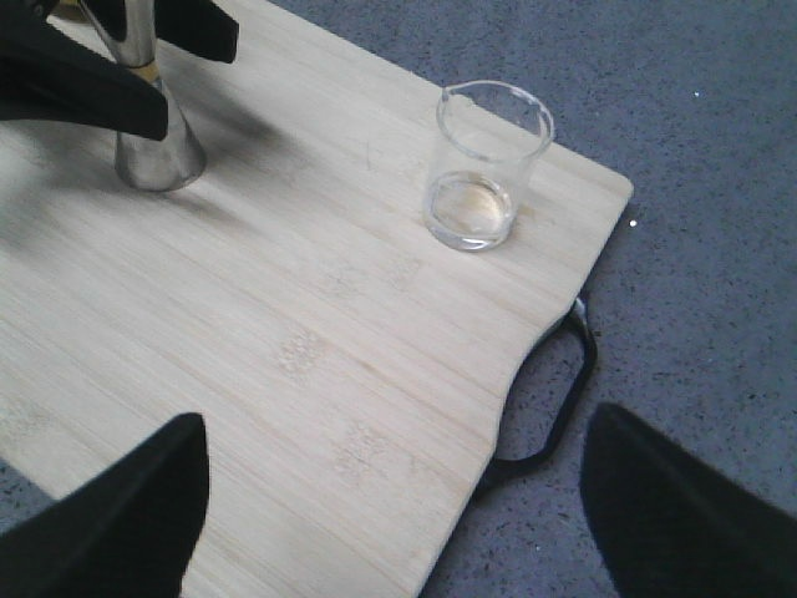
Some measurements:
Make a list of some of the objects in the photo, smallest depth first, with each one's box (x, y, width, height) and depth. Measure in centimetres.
1. wooden cutting board: [0, 0, 631, 598], 24.1 cm
2. clear glass cup: [423, 80, 131, 172], 27.5 cm

